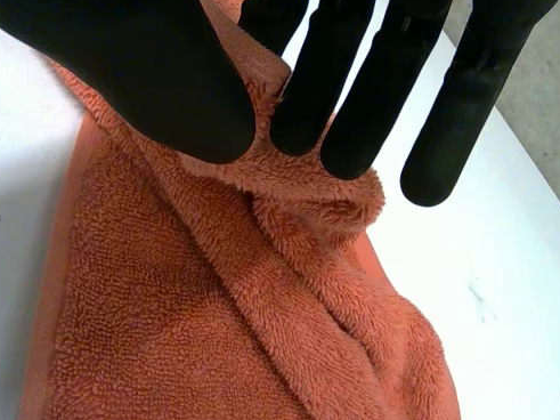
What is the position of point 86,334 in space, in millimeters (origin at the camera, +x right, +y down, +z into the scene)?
(-62, 40, 145)

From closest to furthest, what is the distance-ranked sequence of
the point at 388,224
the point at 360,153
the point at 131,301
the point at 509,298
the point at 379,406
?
1. the point at 360,153
2. the point at 131,301
3. the point at 379,406
4. the point at 388,224
5. the point at 509,298

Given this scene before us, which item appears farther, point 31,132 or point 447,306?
point 447,306

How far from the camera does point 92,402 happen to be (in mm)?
138

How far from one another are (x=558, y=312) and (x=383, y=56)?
40.5 centimetres

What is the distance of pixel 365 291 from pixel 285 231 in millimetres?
45

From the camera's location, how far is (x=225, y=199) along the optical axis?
0.199 m

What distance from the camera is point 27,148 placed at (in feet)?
0.546

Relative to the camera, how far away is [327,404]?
18.4cm

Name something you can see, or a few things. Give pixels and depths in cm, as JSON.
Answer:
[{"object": "orange towel", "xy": [270, 299], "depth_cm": 19.2}]

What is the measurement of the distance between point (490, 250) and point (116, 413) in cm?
34.0

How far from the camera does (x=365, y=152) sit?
129 mm

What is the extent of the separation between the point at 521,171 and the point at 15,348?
58.2cm

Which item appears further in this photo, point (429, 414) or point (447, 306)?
point (447, 306)

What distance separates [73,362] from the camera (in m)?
0.139

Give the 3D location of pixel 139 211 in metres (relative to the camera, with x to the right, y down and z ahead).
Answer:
(-0.056, 0.001, 0.180)

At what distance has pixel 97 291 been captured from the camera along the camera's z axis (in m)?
0.155

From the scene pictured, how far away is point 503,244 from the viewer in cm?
40.9
